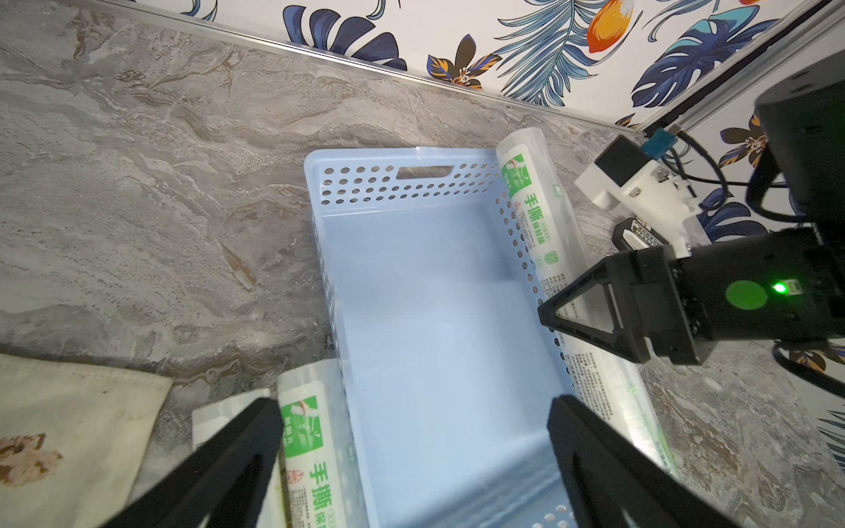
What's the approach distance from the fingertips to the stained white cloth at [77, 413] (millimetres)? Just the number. 64
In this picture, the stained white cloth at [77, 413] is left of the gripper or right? left
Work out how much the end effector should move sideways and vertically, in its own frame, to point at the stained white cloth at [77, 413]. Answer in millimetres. left by 221, then down by 89
